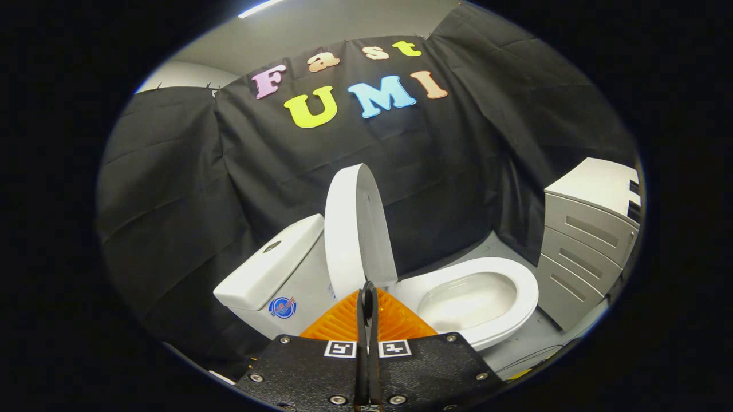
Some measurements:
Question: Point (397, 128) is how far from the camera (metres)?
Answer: Approx. 0.884m

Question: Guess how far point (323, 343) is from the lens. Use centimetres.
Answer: Approx. 6.4cm

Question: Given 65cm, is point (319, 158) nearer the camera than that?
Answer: No

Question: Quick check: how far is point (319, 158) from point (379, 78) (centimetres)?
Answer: Approx. 64.6cm

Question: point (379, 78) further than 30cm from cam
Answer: Yes

